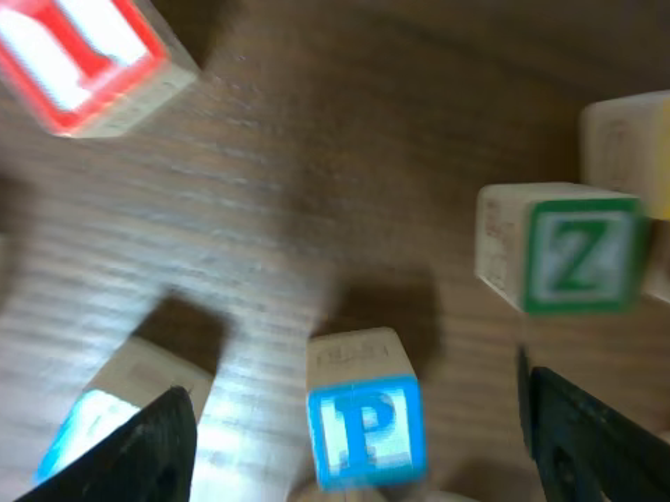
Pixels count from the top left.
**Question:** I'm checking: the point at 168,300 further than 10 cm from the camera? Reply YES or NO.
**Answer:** YES

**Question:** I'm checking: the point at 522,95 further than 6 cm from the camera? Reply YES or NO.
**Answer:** YES

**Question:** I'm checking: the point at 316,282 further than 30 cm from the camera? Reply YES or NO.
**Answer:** NO

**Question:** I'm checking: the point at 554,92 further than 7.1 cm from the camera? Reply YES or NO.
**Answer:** YES

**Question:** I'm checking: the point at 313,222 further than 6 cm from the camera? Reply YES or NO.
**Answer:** YES

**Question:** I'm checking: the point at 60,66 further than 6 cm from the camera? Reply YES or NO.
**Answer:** YES

